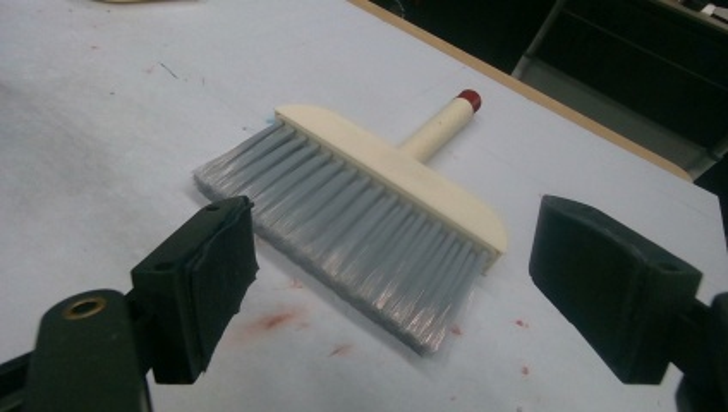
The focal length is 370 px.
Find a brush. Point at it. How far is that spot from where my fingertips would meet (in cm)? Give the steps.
Where the fingertips would meet: pixel (392, 227), depth ≈ 11.2 cm
Brush: pixel (370, 220), depth ≈ 20.0 cm
Ahead = object depth − fingertip depth = 20.0 − 11.2 = 8.8 cm
Right of the fingertips ≈ -0.5 cm
Down from the fingertips ≈ 0.1 cm
Total distance = √(ahead² + right² + down²) = √(8.8² + (-0.5)² + 0.1²) = 8.8 cm
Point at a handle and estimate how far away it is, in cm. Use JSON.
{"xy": [438, 131], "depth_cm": 27.1}
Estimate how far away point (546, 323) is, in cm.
20.1
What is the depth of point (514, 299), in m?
0.206
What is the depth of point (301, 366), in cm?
15.1
